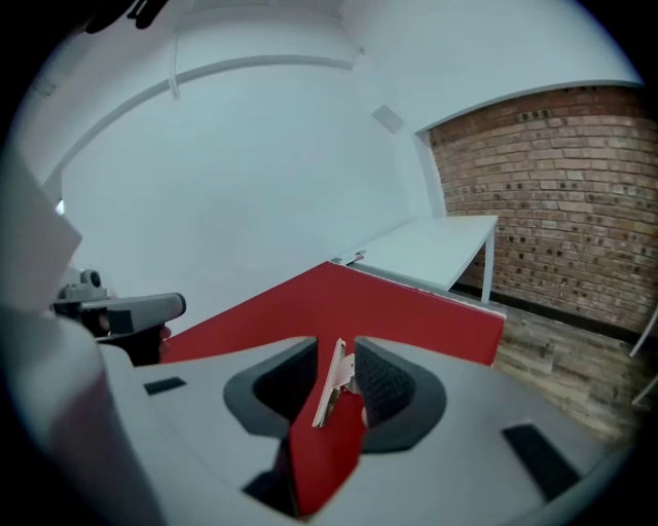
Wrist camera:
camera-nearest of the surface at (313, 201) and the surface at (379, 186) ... the surface at (313, 201)
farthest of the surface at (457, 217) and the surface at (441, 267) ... the surface at (457, 217)
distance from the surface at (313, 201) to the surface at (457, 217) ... 966 mm
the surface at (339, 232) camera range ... 923 mm
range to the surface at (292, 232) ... 806 mm
